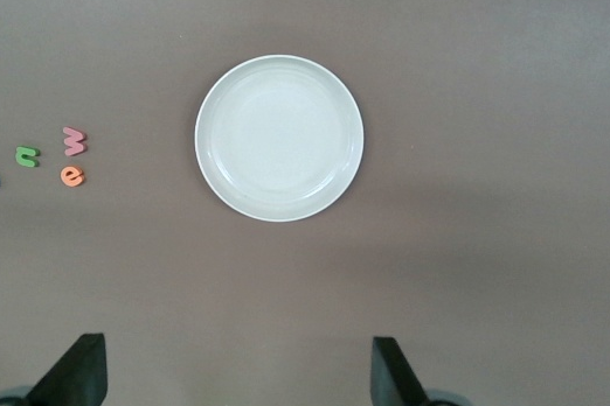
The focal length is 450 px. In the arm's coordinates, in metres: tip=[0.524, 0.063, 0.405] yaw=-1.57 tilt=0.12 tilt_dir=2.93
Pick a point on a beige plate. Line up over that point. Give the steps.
Beige plate: at (279, 139)
Spot straight below the gripper: (268, 155)
Offset right in the image ≈ 0.013 m
Offset up in the image ≈ 0.020 m
Image right, in the arm's axes = (cos(yaw), sin(yaw)) = (cos(-1.57), sin(-1.57)) = (0.001, -1.000)
Image up, in the arm's axes = (-sin(yaw), cos(yaw)) = (1.000, 0.001)
Move = offset right × image right + offset up × image up = 0.013 × (0.001, -1.000) + 0.020 × (1.000, 0.001) = (0.020, -0.013) m
Goal = tip + move = (0.524, 0.063) + (0.020, -0.013) = (0.544, 0.050) m
Distance to move = √(0.020² + (-0.013)²) = 0.024 m
Lined up to begin with (within 0.02 m)? 0.024 ≥ 0.02, so no
